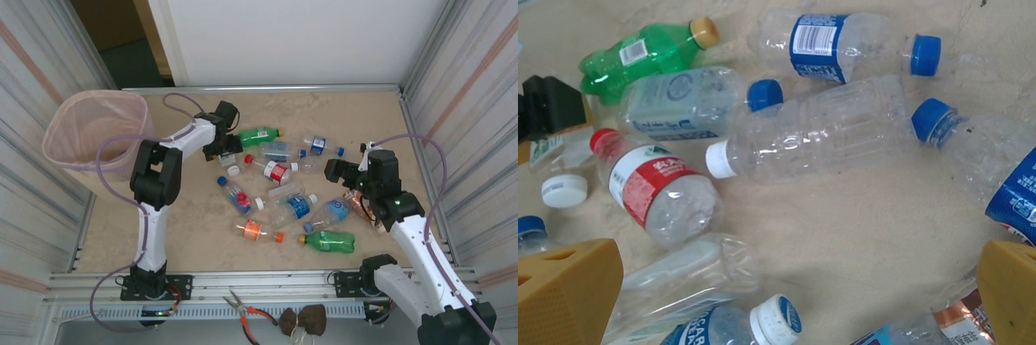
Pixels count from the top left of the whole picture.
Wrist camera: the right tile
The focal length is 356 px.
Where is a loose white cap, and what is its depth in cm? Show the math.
Location: (564, 191)
Edges: (564, 174), (564, 207)
Apparent span = 207 - 174 = 33 px
True span ≈ 3.5 cm
Depth = focal length * true span / apparent span = 356 * 3.5 / 33 = 37.8 cm
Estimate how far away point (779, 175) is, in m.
0.269
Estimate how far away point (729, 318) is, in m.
0.231
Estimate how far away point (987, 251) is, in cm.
9.0
